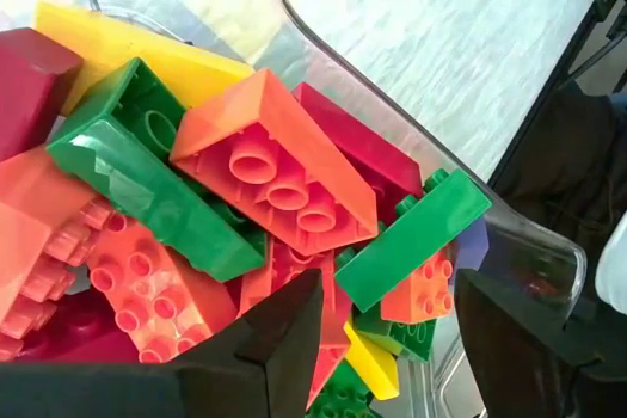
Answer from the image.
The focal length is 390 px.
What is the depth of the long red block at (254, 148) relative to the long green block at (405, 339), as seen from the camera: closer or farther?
closer
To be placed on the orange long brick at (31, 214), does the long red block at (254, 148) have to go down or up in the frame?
down
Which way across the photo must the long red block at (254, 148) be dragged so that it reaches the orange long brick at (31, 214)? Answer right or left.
left
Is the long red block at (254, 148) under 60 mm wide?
yes
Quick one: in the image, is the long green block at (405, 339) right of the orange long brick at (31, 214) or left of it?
right
